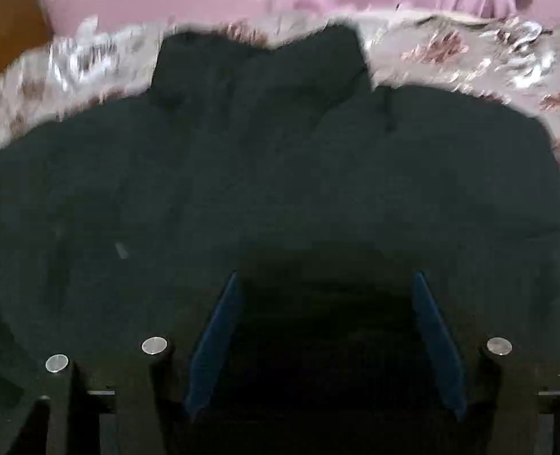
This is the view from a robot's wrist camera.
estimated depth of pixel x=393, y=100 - 26.3 cm.
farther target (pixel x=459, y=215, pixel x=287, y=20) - Pixel x=287, y=20.
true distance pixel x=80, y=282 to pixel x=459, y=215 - 22.5 cm.
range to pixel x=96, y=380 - 7.2 cm.
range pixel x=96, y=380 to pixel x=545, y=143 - 26.8 cm.
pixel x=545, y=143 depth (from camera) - 18.4 cm.
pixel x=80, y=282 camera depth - 19.0 cm.
